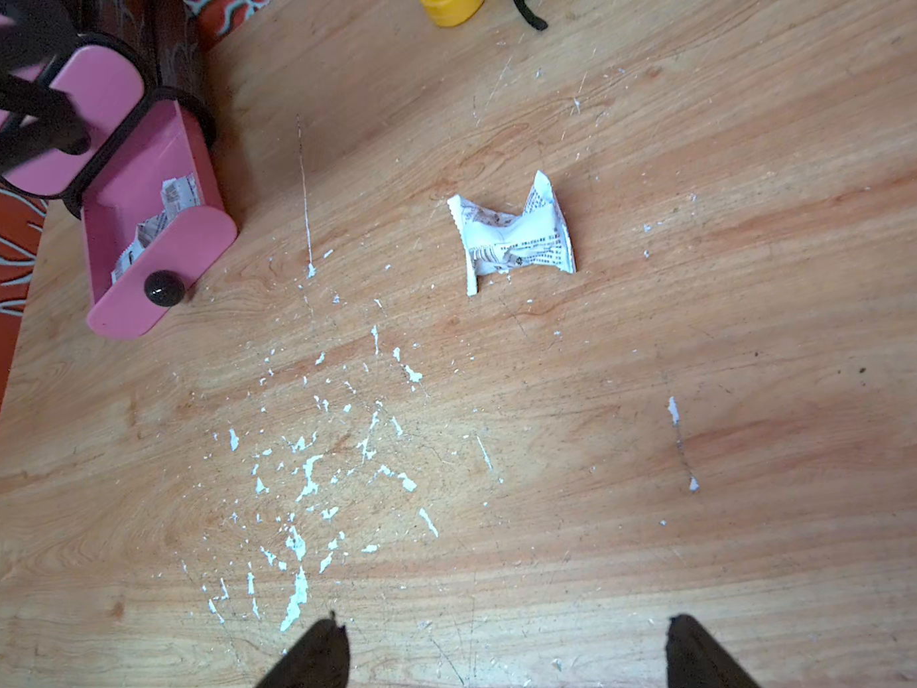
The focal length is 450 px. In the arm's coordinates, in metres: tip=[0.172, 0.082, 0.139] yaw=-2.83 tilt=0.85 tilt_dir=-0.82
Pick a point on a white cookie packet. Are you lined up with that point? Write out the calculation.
White cookie packet: pixel (510, 241)
Spot straight below the gripper: (626, 582)
Offset right in the picture: about -0.046 m
Offset up in the picture: about 0.163 m
Picture right, in the arm's axes = (cos(yaw), sin(yaw)) = (cos(-2.83), sin(-2.83)) = (-0.952, -0.307)
Picture up, in the arm's axes = (-sin(yaw), cos(yaw)) = (0.307, -0.952)
Move = offset right * picture right + offset up * picture up = -0.046 * (-0.952, -0.307) + 0.163 * (0.307, -0.952) = (0.094, -0.141) m
Target = tip + move = (0.172, 0.082) + (0.094, -0.141) = (0.266, -0.059) m
Distance to move = sqrt(0.094^2 + (-0.141)^2) = 0.169 m
Lined up (within 0.02 m)? 0.169 >= 0.02, so no
